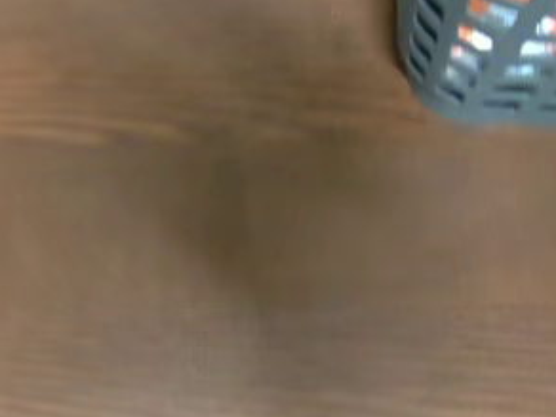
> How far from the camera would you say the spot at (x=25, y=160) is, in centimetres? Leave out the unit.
40.6
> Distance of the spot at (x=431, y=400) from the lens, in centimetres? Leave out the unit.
36.7
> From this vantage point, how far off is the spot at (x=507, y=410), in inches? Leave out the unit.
14.4
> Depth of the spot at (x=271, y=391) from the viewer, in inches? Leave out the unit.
14.4
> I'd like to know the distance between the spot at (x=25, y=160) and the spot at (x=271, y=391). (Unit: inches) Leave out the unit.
8.7
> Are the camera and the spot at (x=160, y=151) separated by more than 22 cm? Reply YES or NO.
YES
